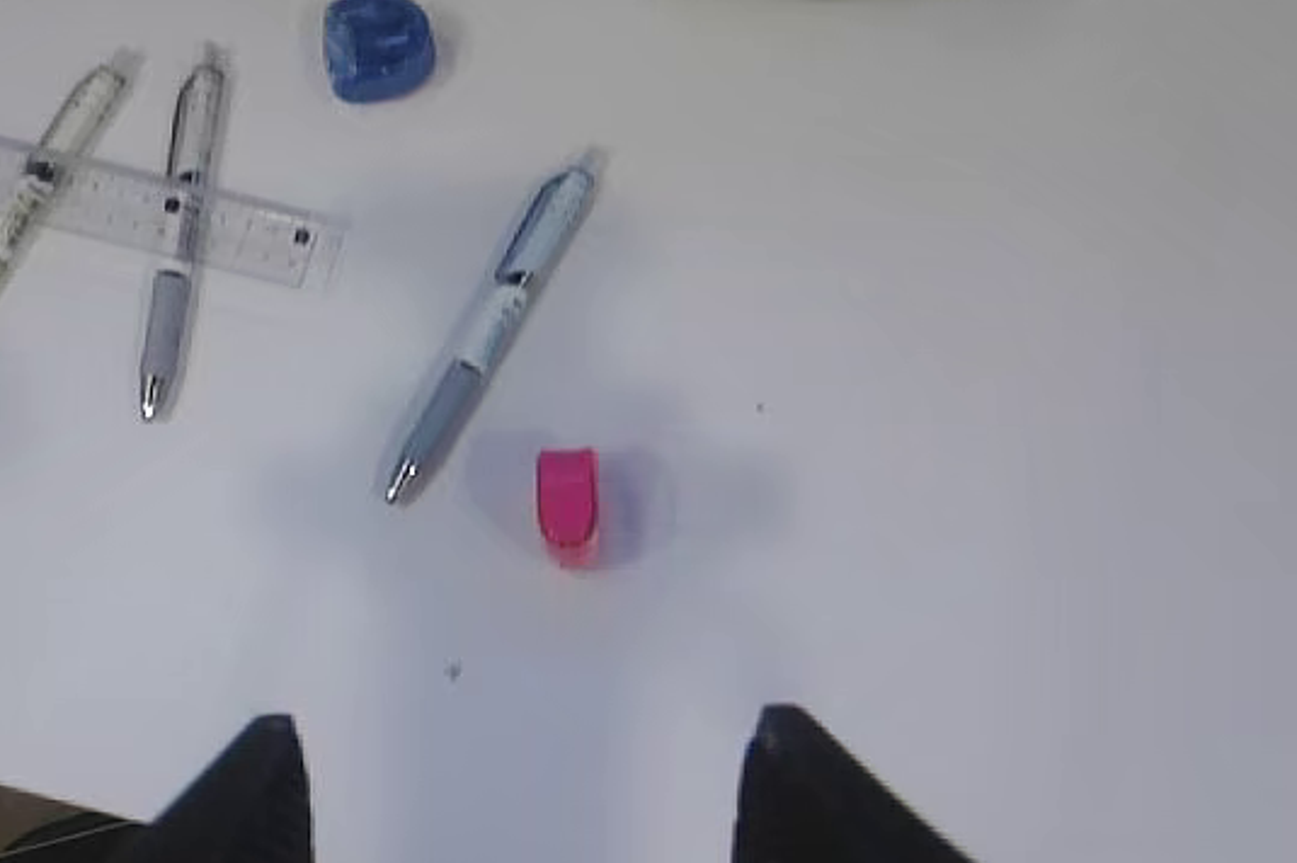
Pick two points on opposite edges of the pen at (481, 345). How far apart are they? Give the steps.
Actual size ≈ 14.0 cm
Edge pixels: (394, 503), (585, 160)
Size in pixels = √((585 − 394)² + (503 − 160)²) = 393 px
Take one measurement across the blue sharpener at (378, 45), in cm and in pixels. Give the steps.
Actual size ≈ 4.0 cm
Edge pixels: (324, 54), (432, 38)
Size in pixels = √((432 − 324)² + (54 − 38)²) = 109 px
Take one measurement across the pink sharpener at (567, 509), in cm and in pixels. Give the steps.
Actual size ≈ 3.6 cm
Edge pixels: (567, 452), (567, 566)
Size in pixels = 566 − 452 = 114 px
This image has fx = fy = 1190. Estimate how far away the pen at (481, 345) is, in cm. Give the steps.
Depth = focal length × actual size / size in pixels = 1190 × 14.0 / 393 = 42.4 cm
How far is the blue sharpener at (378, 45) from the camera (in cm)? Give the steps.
Depth = focal length × actual size / size in pixels = 1190 × 4.0 / 109 = 43.7 cm
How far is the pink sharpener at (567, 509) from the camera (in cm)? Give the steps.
Depth = focal length × actual size / size in pixels = 1190 × 3.6 / 114 = 37.6 cm
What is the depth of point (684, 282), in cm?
42.0
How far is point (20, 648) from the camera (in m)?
0.413
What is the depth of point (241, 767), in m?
0.103
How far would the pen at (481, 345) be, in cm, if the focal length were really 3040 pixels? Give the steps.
Depth = focal length × actual size / size in pixels = 3040 × 14.0 / 393 = 108.3 cm
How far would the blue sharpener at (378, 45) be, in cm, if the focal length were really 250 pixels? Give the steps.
Depth = focal length × actual size / size in pixels = 250 × 4.0 / 109 = 9.2 cm
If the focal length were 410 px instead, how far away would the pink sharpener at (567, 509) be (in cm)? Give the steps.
Depth = focal length × actual size / size in pixels = 410 × 3.6 / 114 = 12.9 cm
